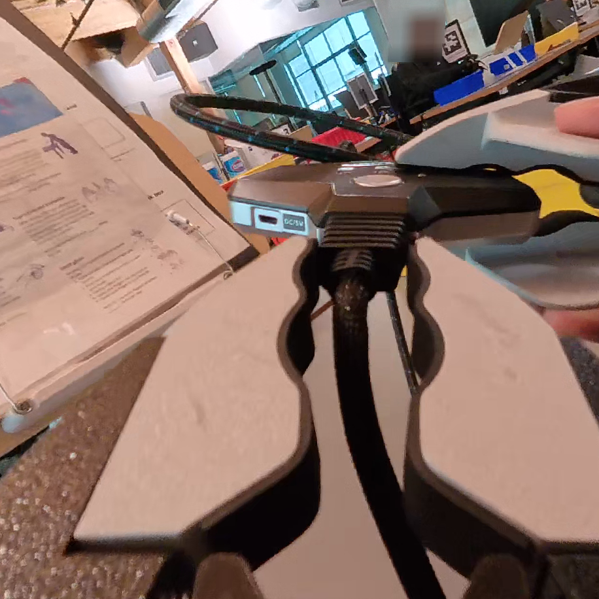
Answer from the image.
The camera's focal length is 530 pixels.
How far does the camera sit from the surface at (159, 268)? 19.6 inches
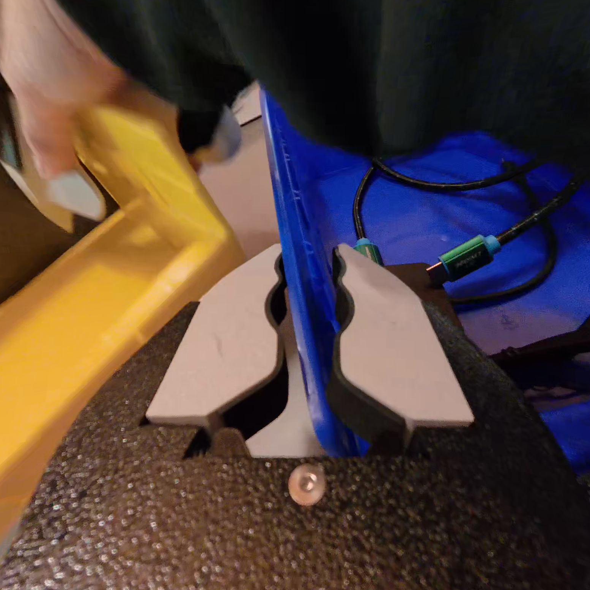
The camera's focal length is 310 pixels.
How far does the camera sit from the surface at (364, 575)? 1.7 inches
